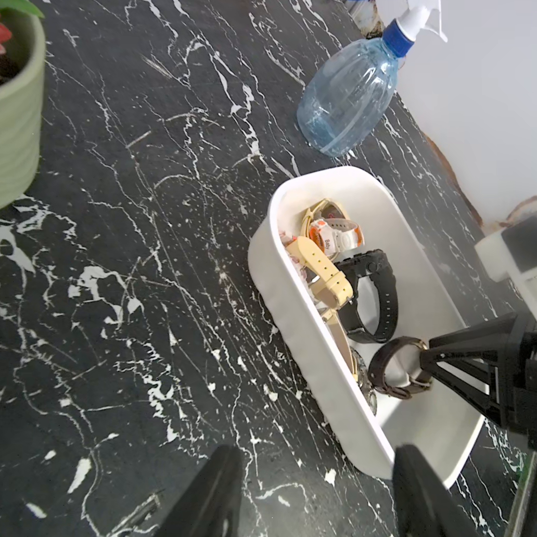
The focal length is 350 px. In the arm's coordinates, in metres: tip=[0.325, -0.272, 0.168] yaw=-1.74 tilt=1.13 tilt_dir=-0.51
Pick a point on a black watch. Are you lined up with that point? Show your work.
Black watch: at (368, 265)
Where the gripper would land if lowered straight down: (164, 480)
Error right in the image ≈ 0.126 m
Error up in the image ≈ 0.157 m
Image right, in the arm's axes = (cos(yaw), sin(yaw)) = (cos(-1.74), sin(-1.74)) = (-0.168, -0.986)
Image up, in the arm's axes = (-sin(yaw), cos(yaw)) = (0.986, -0.168)
Move = error right × image right + error up × image up = 0.126 × (-0.168, -0.986) + 0.157 × (0.986, -0.168) = (0.134, -0.151) m
Goal = tip + move = (0.325, -0.272) + (0.134, -0.151) = (0.459, -0.423) m
Length of the move = √(0.134² + (-0.151)²) = 0.202 m
Lined up (within 0.02 m)? 0.202 ≥ 0.02, so no
